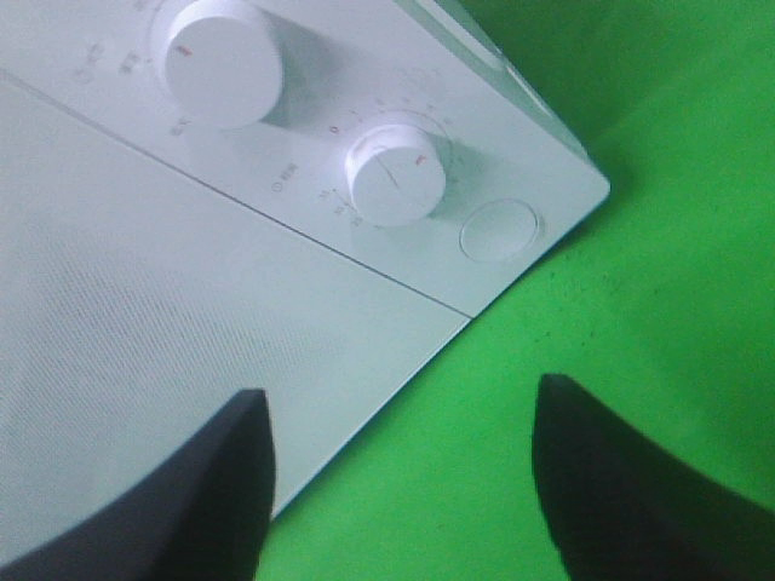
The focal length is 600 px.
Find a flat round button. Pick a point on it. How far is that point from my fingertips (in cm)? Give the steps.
Where the fingertips would meet: at (389, 426), depth ≈ 12.0 cm
Flat round button: at (497, 229), depth ≈ 26.1 cm
Ahead = object depth - fingertip depth = 26.1 - 12.0 = 14.1 cm
Right of the fingertips ≈ 4.7 cm
Down from the fingertips ≈ -4.9 cm
Total distance = sqrt(ahead^2 + right^2 + down^2) = sqrt(14.1^2 + 4.7^2 + (-4.9)^2) = 15.6 cm
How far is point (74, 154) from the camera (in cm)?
21.4
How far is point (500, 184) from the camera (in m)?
0.247
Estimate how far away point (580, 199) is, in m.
0.260
